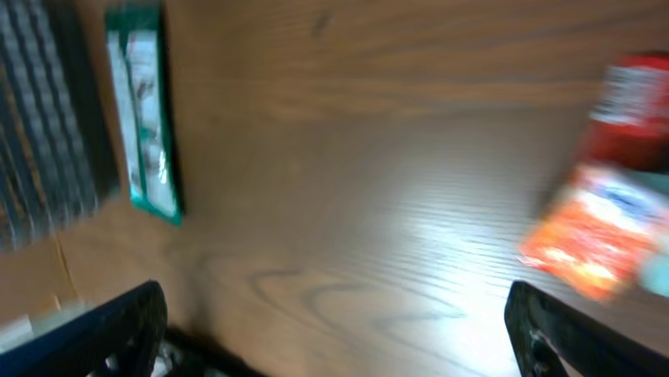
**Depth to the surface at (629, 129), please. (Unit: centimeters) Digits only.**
20.4

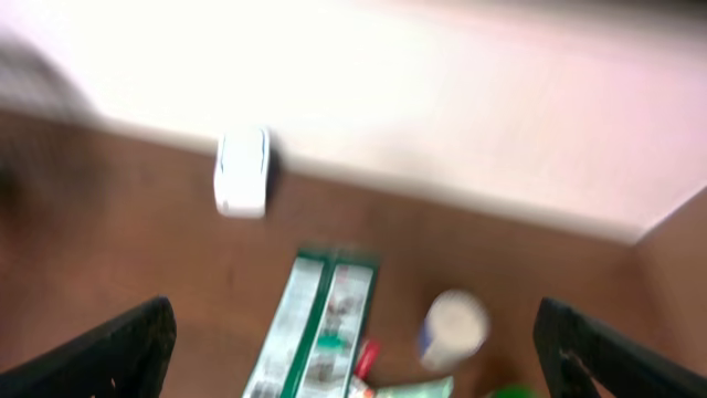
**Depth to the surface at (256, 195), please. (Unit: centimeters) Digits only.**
62.8

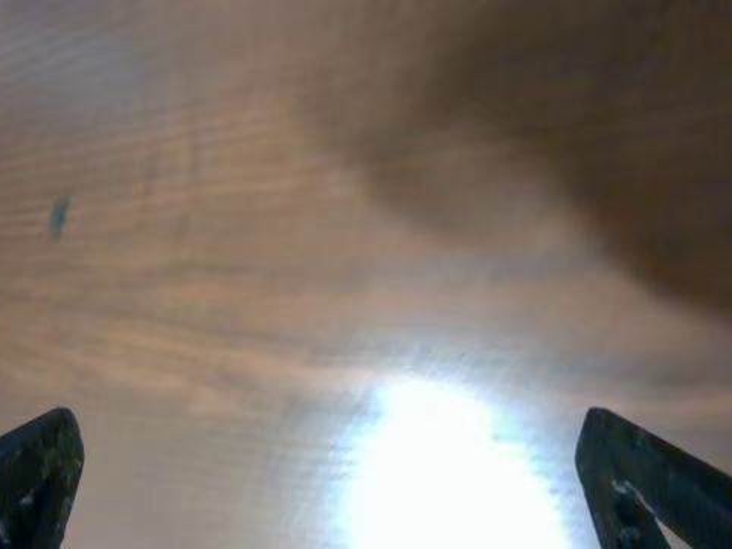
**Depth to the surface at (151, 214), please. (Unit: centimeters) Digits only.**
19.5

